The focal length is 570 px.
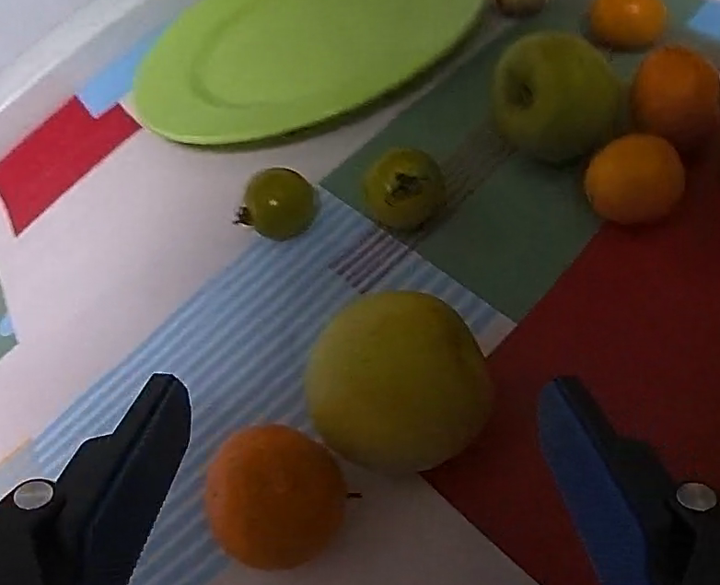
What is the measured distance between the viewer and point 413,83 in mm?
261

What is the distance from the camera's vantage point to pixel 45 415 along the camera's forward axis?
0.21m

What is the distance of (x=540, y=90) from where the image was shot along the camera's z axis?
0.589ft

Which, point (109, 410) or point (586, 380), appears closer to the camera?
point (586, 380)

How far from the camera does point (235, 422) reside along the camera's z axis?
0.616 feet

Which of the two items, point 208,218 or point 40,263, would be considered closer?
point 208,218

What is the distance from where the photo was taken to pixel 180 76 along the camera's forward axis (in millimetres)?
311

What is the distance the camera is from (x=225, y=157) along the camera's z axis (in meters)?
0.27

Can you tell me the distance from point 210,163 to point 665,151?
0.21 m

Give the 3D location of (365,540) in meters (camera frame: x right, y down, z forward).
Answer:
(0.001, 0.072, 0.153)

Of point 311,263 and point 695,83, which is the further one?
point 311,263

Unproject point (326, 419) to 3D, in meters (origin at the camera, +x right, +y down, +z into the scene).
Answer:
(-0.008, 0.032, 0.141)

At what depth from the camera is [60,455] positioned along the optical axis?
0.654 ft

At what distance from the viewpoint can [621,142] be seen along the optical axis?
0.17 meters

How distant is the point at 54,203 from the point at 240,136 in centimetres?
14.3

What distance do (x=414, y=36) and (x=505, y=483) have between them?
0.715 ft

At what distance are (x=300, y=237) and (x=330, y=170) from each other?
37 mm

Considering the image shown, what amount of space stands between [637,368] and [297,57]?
0.24 m

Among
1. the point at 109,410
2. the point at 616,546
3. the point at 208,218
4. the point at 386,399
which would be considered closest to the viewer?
the point at 616,546

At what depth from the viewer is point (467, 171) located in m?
0.22

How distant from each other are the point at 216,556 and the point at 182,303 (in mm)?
105

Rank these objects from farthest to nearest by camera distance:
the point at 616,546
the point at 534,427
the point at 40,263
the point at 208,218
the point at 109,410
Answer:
the point at 40,263
the point at 208,218
the point at 109,410
the point at 534,427
the point at 616,546

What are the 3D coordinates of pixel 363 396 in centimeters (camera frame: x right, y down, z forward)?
(0.1, 2.5, 13.4)
